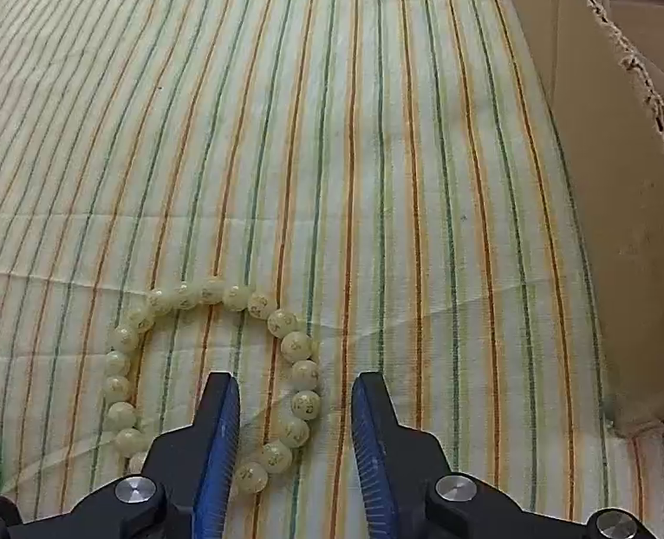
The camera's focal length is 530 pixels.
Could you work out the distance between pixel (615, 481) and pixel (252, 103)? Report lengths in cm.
Approximately 15.8 centimeters.
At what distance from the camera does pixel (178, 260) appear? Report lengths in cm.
Approximately 15.1 centimeters.
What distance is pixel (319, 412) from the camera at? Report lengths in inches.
Approximately 5.0 inches.
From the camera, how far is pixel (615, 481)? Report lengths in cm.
Approximately 10.9 centimeters.
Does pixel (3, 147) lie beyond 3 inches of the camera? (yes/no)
Yes.
